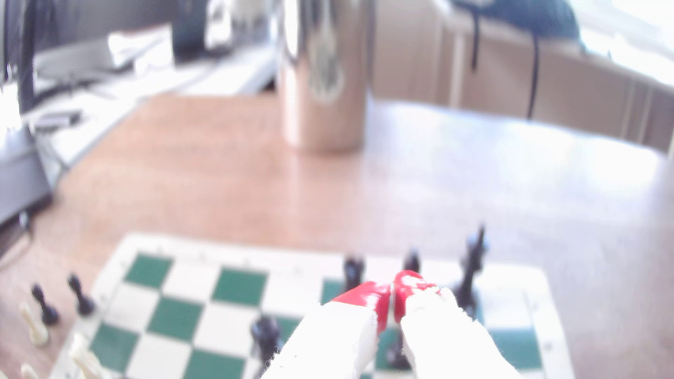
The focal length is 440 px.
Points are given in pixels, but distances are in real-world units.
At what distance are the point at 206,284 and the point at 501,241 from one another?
0.720ft

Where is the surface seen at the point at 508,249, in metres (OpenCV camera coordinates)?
(0.118, 0.040, 0.313)

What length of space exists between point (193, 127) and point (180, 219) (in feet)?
0.568

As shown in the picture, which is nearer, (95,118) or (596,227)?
(596,227)

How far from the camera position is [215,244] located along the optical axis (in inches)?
11.86

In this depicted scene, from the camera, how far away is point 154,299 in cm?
25.2

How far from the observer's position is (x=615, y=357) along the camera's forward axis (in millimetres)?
223

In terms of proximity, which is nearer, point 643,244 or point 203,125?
point 643,244

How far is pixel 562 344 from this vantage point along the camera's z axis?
237 mm

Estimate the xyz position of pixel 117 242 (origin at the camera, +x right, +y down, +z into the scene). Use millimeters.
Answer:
(-186, 35, 293)

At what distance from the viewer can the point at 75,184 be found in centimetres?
35.4

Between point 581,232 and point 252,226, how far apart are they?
279 mm

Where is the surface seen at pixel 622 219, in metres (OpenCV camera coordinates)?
(0.268, 0.022, 0.354)

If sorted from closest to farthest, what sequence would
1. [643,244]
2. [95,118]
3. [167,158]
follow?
[643,244]
[167,158]
[95,118]

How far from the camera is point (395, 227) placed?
32.8 cm

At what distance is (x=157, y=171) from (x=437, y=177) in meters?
0.264

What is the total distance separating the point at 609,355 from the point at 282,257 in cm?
24.3

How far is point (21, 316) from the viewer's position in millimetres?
210

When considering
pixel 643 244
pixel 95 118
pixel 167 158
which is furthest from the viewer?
pixel 95 118

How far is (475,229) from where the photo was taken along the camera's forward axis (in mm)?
331

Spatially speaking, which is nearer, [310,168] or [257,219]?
[257,219]

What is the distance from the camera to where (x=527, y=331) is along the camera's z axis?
24.8 cm

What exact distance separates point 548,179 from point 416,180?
14.5 cm
